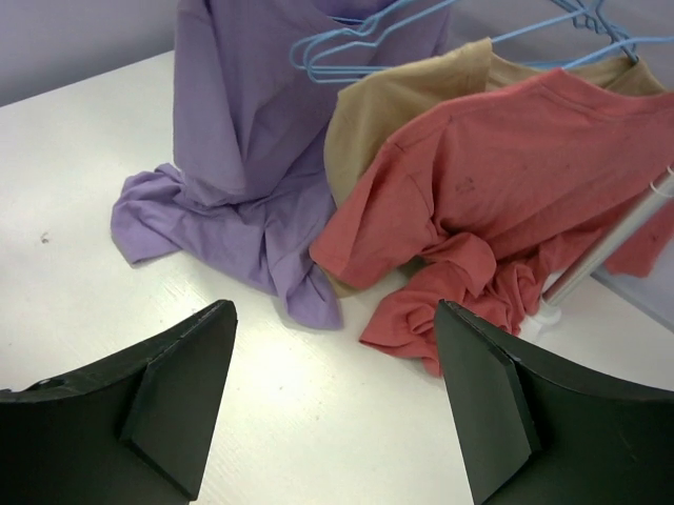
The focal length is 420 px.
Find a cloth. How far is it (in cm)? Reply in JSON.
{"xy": [501, 183], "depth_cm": 44.9}
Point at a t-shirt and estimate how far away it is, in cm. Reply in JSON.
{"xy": [382, 102], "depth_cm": 36.0}
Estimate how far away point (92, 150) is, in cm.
64.1
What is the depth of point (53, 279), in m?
0.51
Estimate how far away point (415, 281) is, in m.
0.57
